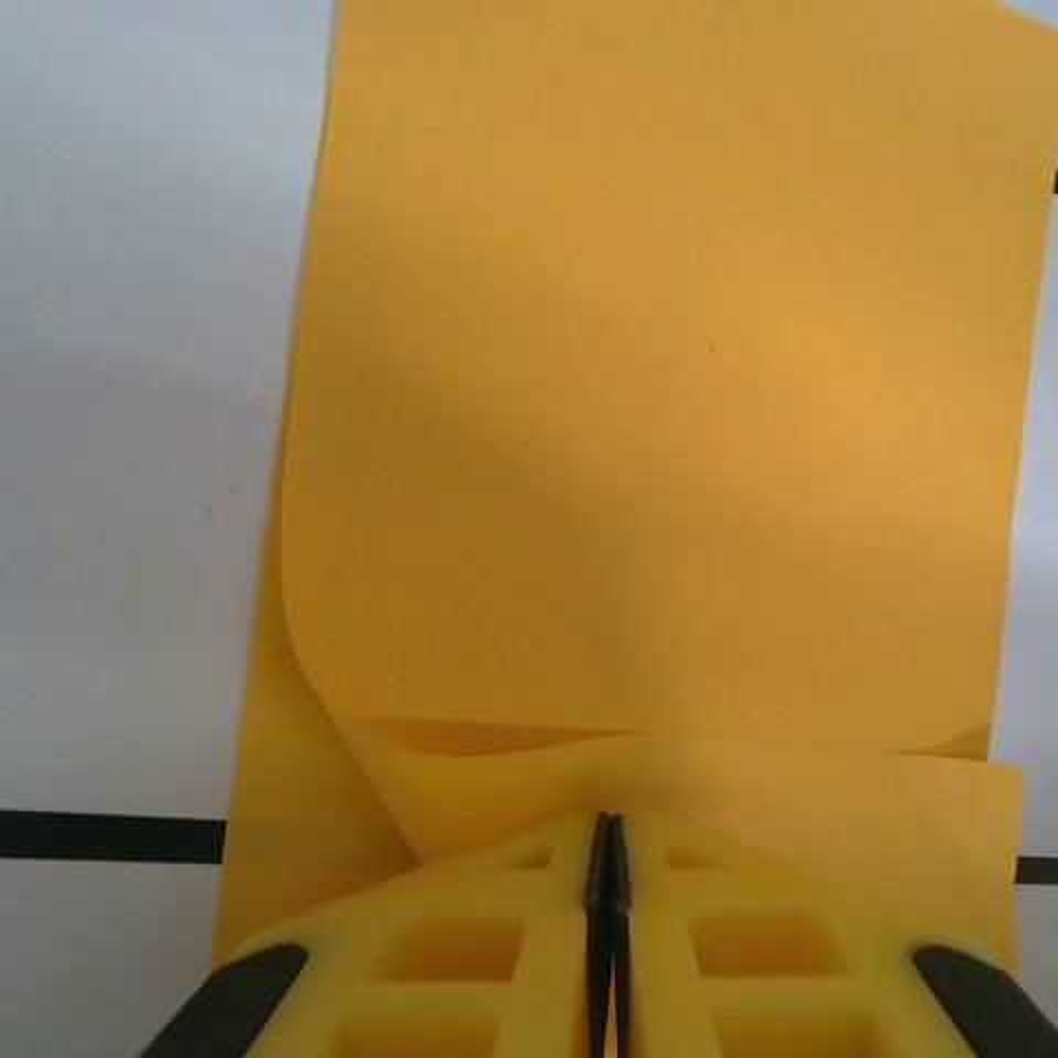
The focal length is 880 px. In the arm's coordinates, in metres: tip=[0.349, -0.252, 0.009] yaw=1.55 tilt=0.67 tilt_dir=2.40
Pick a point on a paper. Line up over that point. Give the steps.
Paper: pixel (660, 358)
Spot straight below the gripper: (601, 846)
Gap right in the image ≈ 0.007 m
Gap up in the image ≈ 0.054 m
Image right, in the arm's axes = (cos(yaw), sin(yaw)) = (cos(1.55), sin(1.55)) = (0.021, 1.000)
Image up, in the arm's axes = (-sin(yaw), cos(yaw)) = (-1.000, 0.021)
Move = gap right × image right + gap up × image up = 0.007 × (0.021, 1.000) + 0.054 × (-1.000, 0.021) = (-0.054, 0.008) m
New position = tip + move = (0.349, -0.252) + (-0.054, 0.008) = (0.295, -0.244) m
Distance to move = √((-0.054)² + 0.008²) = 0.055 m
Lined up already (within 0.02 m)? 0.055 ≥ 0.02, so no
